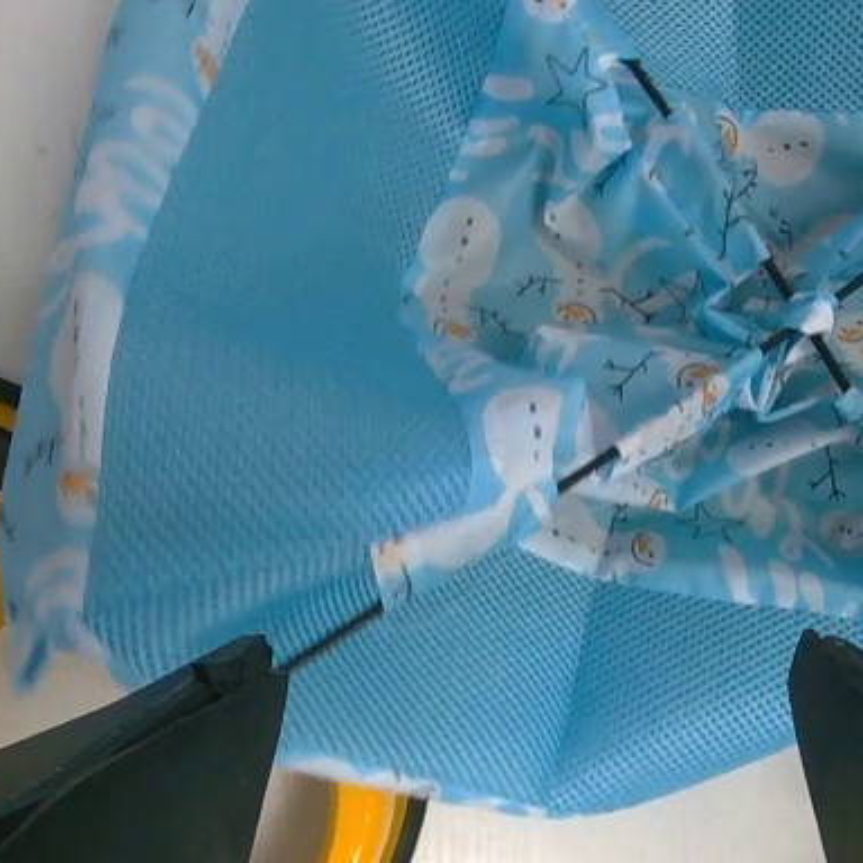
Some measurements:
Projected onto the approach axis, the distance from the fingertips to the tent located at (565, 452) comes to 11 cm.
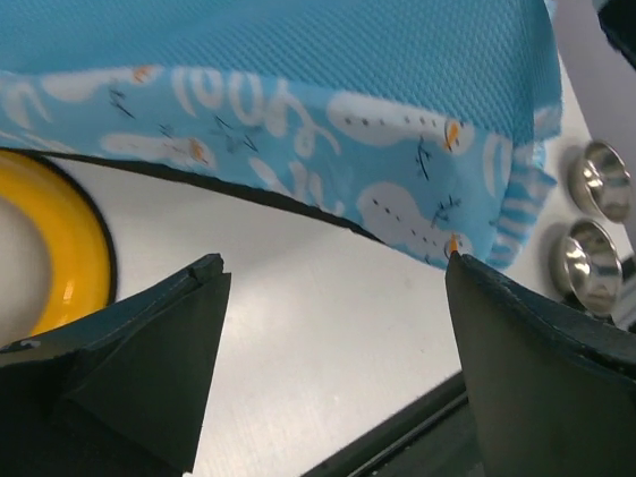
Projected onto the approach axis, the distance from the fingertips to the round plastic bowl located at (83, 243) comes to 10 cm.
